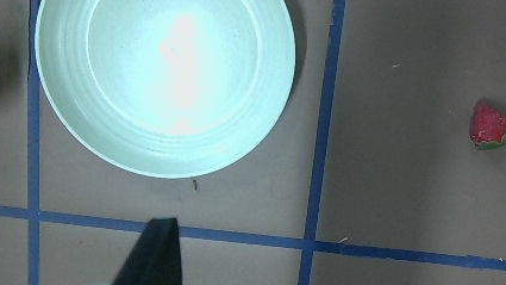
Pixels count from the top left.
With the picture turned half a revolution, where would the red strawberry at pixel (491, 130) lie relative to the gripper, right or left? Left.
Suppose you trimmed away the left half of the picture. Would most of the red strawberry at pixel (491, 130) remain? Yes.
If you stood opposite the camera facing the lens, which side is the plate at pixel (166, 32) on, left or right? Right.
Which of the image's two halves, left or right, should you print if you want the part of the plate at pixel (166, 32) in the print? Left.
